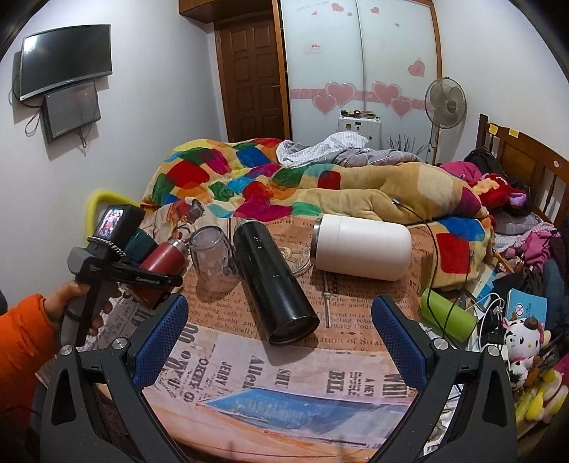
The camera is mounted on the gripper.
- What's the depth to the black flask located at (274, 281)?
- 256 millimetres
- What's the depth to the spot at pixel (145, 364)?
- 66 millimetres
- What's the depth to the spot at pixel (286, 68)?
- 1614 millimetres
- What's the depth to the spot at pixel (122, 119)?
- 1146 millimetres
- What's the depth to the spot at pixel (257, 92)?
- 2304 millimetres
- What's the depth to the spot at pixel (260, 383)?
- 212 millimetres
